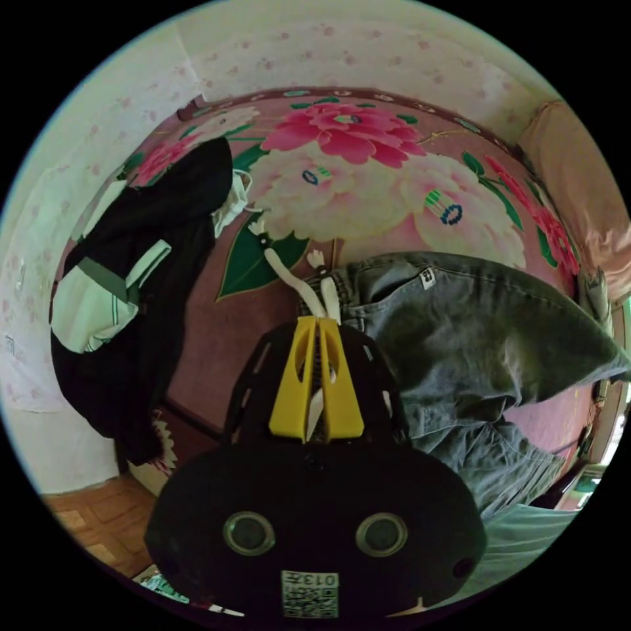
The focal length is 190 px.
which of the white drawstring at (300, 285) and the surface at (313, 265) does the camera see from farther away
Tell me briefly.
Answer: I think the surface at (313, 265).
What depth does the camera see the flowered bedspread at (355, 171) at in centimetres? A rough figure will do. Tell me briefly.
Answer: About 45 centimeters from the camera.
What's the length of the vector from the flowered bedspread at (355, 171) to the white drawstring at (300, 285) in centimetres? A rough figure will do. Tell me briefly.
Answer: I get 45 centimeters.
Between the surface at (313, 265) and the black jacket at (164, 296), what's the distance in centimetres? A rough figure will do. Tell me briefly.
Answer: 37 centimeters
